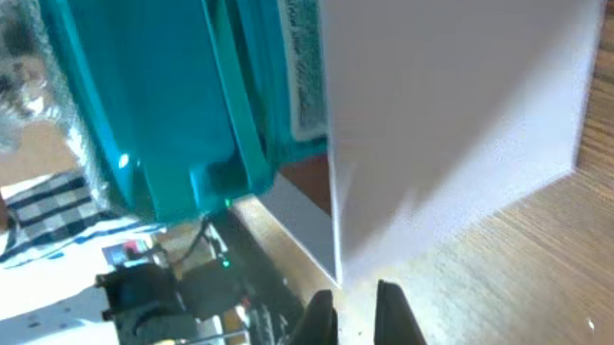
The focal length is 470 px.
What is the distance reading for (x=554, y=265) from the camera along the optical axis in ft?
0.560

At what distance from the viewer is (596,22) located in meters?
0.122

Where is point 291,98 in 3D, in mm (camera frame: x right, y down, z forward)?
(-3, -17, 104)

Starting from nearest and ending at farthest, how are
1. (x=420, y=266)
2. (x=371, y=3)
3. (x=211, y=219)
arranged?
1. (x=371, y=3)
2. (x=420, y=266)
3. (x=211, y=219)

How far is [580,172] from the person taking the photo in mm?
148

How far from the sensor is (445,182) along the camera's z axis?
0.120 metres

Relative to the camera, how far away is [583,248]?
0.157 meters

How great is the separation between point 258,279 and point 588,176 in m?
0.427

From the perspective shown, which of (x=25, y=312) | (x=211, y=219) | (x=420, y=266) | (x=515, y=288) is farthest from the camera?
(x=211, y=219)

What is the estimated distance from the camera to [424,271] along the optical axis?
0.255 m

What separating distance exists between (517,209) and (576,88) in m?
0.062

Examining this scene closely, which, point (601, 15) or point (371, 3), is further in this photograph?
point (601, 15)

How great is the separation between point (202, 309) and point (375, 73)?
1.605ft

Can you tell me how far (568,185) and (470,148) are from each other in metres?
0.059

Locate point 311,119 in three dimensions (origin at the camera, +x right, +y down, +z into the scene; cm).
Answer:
(0.1, -1.2, 10.7)

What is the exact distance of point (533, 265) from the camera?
180mm

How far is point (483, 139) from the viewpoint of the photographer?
0.395 feet

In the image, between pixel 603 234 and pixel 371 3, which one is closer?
pixel 371 3

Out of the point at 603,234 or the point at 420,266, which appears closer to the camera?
the point at 603,234

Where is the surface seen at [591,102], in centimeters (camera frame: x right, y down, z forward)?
(8.8, -2.2, 13.6)

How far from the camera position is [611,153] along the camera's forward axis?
0.444ft

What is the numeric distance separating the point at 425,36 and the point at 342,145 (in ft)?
0.097

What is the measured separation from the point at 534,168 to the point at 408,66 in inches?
2.57
